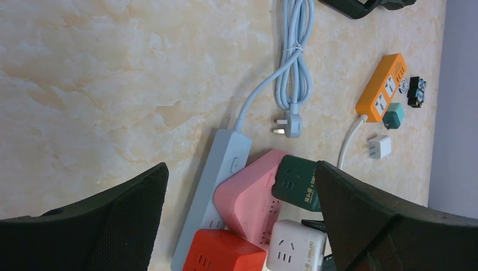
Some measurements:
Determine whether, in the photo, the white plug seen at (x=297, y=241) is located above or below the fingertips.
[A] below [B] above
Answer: [A]
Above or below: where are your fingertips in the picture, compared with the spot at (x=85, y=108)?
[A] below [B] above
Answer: [A]
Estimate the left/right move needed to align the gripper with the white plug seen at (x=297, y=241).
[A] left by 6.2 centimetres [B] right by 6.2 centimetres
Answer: [B]
